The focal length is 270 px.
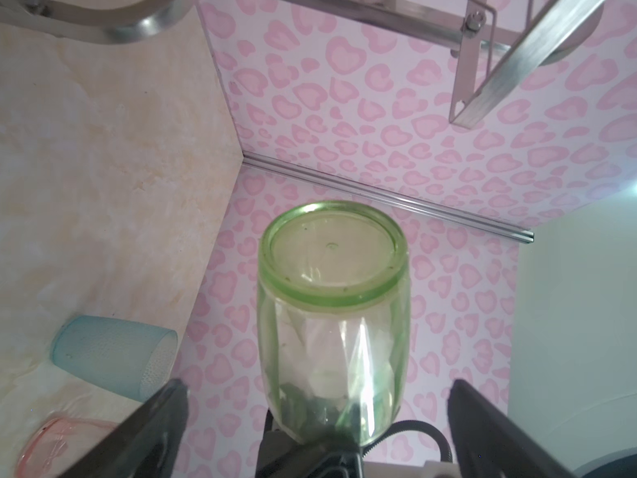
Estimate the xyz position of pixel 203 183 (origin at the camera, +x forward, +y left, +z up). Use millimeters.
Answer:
(598, 251, 114)

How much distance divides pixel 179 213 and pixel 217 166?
0.571ft

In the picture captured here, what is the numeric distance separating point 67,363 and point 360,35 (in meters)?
0.588

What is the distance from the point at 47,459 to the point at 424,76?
2.446 ft

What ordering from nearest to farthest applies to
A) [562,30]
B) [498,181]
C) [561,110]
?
1. [562,30]
2. [561,110]
3. [498,181]

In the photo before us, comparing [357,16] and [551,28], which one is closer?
[551,28]

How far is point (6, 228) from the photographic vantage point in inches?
9.19

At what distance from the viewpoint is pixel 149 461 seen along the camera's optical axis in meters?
0.077

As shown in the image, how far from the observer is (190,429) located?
2.340 feet

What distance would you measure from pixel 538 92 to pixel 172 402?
64.9cm

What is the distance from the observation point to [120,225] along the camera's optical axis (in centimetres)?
37.3

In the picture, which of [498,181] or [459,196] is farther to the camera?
[459,196]

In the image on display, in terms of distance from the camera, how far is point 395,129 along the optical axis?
0.633 metres

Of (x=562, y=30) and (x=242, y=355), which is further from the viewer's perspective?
(x=242, y=355)

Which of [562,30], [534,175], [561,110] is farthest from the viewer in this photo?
[534,175]

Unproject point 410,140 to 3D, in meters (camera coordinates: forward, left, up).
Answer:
(0.652, -0.217, 0.219)

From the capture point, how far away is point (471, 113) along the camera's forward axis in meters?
0.142

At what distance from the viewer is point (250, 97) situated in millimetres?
634

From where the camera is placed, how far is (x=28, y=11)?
0.147 meters

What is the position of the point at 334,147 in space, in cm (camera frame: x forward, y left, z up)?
(73.9, -4.3, 23.0)

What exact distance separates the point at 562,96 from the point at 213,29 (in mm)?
625

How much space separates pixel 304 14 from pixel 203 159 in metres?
0.313

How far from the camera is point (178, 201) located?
0.508 metres
